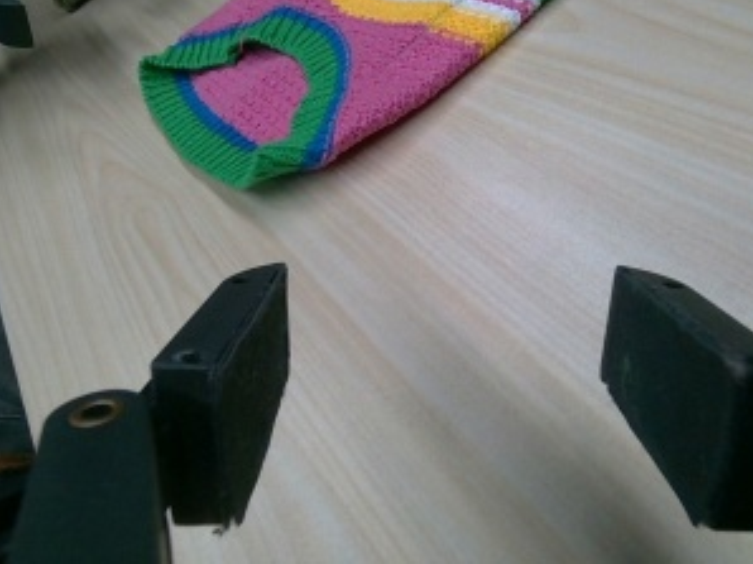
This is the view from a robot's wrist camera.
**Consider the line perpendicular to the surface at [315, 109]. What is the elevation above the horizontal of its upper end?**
about 77°

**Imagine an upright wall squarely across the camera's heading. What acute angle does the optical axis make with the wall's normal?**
about 52°

